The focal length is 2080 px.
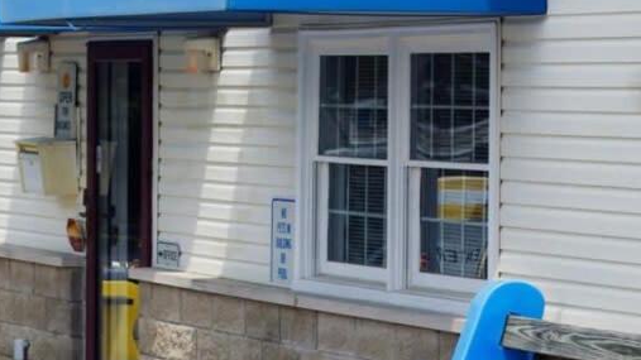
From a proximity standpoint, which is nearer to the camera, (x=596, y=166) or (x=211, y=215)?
(x=596, y=166)

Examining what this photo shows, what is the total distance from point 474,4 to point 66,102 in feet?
17.5

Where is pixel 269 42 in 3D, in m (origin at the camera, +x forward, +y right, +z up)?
(12.77, -0.31, 0.84)

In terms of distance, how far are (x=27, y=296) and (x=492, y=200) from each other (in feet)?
18.0

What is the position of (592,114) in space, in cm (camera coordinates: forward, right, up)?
(1023, 131, 32)

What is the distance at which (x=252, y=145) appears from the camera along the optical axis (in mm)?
12907

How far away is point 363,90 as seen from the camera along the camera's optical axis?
12.0 m

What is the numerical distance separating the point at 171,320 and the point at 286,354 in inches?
55.2

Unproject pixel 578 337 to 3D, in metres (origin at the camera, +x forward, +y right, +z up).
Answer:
(9.84, 1.20, -0.74)

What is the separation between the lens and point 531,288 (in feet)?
33.6

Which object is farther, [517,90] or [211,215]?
[211,215]

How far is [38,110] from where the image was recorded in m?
15.3

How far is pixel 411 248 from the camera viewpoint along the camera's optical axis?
455 inches

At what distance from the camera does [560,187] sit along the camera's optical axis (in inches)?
410

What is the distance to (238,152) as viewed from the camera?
1304 cm

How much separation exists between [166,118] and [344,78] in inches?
80.9

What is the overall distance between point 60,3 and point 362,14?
1737mm

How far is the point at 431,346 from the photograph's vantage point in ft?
36.3

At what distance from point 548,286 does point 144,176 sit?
422cm

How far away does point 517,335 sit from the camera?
10.1m
